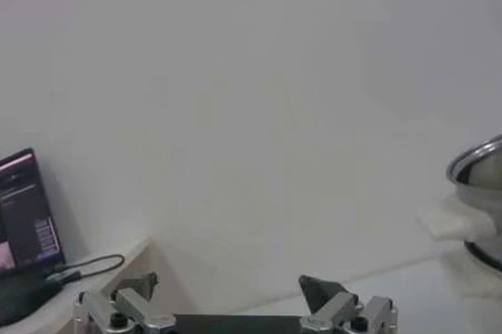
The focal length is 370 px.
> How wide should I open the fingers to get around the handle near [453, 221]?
Approximately 2.4 inches
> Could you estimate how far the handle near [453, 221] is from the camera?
Approximately 12.6 inches
